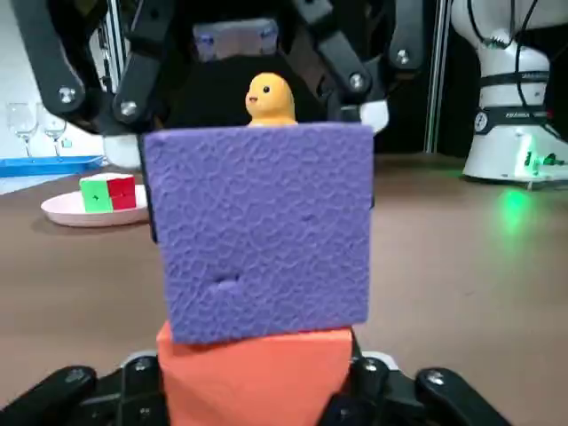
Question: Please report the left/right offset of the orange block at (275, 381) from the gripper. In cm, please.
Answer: Right: 0.6 centimeters

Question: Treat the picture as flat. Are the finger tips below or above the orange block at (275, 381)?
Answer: Above

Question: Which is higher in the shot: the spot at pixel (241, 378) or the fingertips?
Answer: The fingertips

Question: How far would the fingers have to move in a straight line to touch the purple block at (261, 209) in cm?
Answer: 8.9 centimeters

